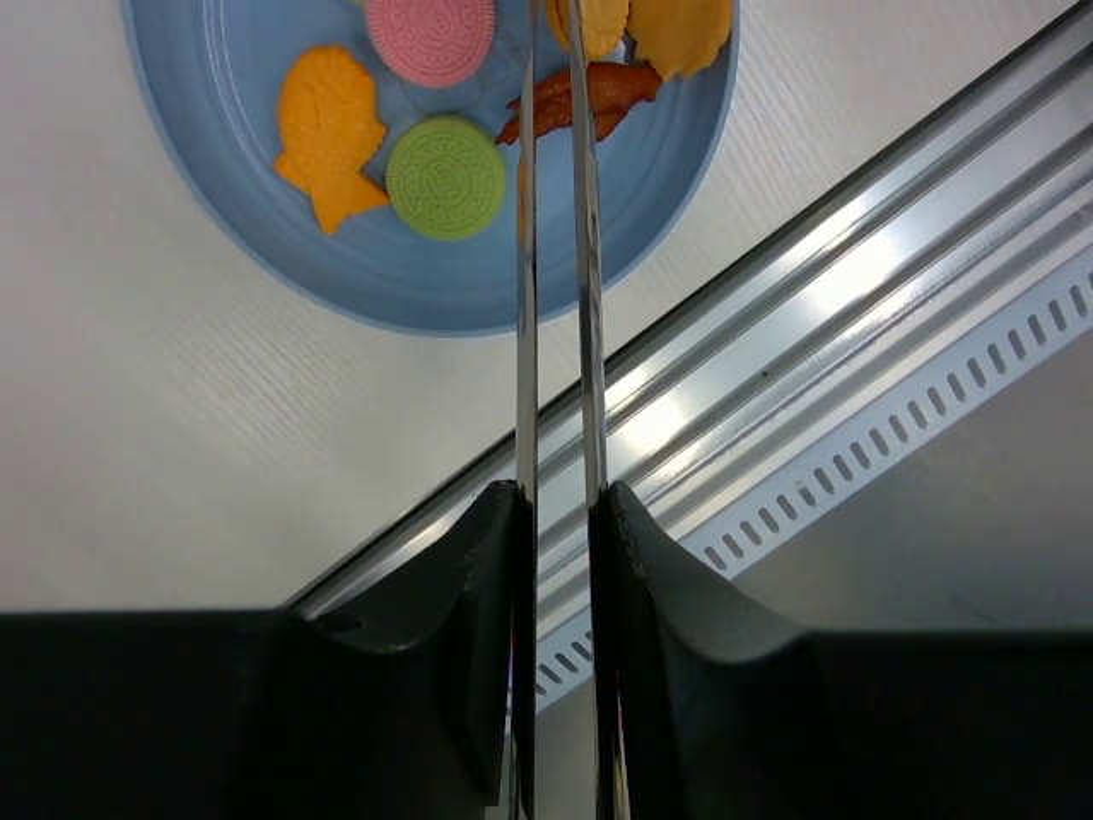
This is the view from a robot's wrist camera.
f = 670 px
- Please tell me the depth of the orange fish as seen from the camera. A rough figure will do.
- 23 cm
- What distance is the blue plate from the camera at? A rough figure will do.
- 27 cm
- What does the green disc at pixel x=446, y=175 measure across? A rough figure will do.
- 5 cm
- How far is it from the green disc at pixel x=446, y=175 over to the blue plate at pixel x=427, y=282? A rough figure will do.
- 4 cm
- Please report the distance between the lens and the pink disc at pixel x=431, y=35. A rough figure will do.
- 22 cm
